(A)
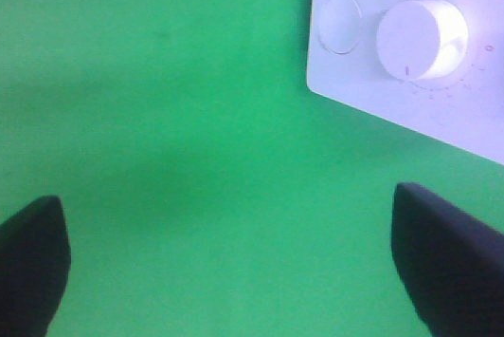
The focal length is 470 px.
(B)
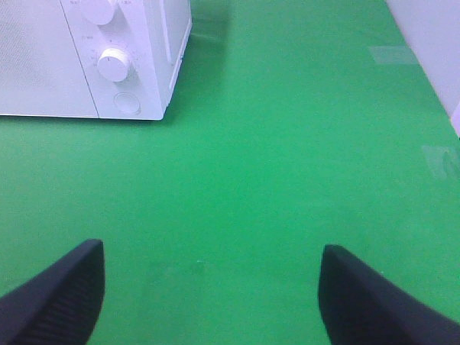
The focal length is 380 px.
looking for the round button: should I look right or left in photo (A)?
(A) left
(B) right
B
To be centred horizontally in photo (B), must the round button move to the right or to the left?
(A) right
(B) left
A
